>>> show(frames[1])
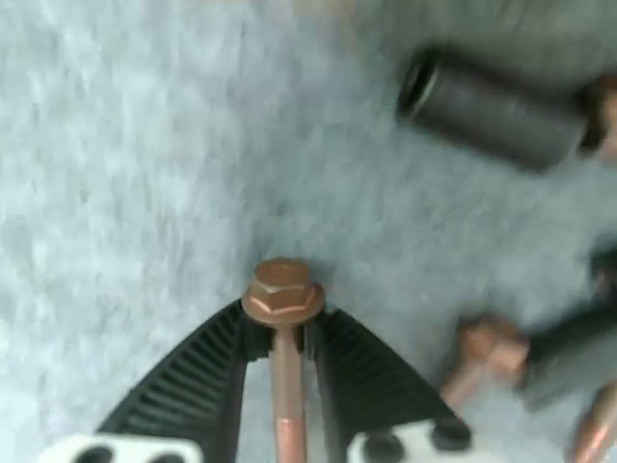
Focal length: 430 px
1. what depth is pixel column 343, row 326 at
0.111 meters
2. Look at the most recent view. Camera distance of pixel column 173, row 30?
0.094 meters
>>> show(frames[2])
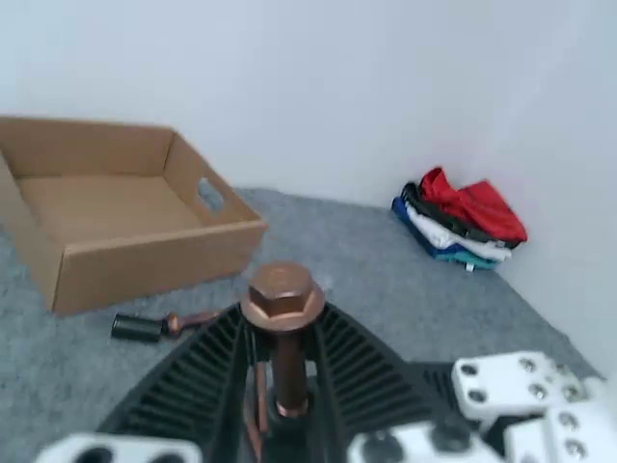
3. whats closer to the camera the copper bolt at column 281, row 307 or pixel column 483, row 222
the copper bolt at column 281, row 307
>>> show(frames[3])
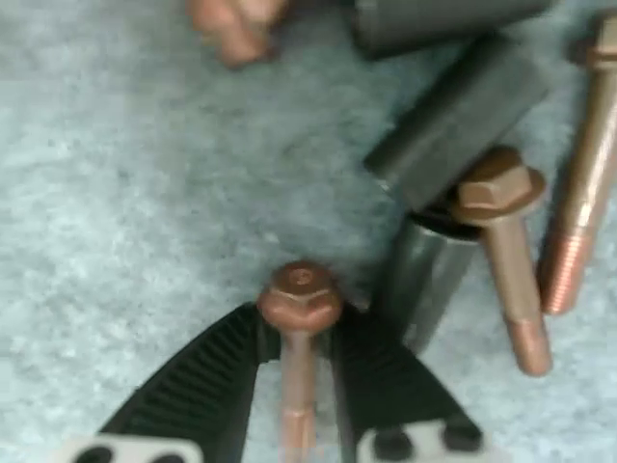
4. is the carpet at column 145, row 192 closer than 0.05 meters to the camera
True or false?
false
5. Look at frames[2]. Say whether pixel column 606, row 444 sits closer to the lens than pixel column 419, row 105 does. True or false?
true
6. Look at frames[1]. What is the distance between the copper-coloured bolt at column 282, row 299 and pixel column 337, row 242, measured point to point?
0.022 meters
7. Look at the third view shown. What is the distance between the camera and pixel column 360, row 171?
0.098 meters
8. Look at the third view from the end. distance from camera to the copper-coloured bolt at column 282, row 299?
0.107 meters
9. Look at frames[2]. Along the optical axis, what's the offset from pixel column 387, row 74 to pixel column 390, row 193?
0.162 meters
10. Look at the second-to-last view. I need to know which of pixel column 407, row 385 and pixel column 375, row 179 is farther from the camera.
pixel column 375, row 179
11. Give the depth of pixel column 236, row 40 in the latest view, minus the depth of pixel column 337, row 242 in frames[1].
-0.038 meters
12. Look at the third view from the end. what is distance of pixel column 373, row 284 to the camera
0.123 meters
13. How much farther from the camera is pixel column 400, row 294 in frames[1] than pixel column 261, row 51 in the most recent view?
0.044 meters
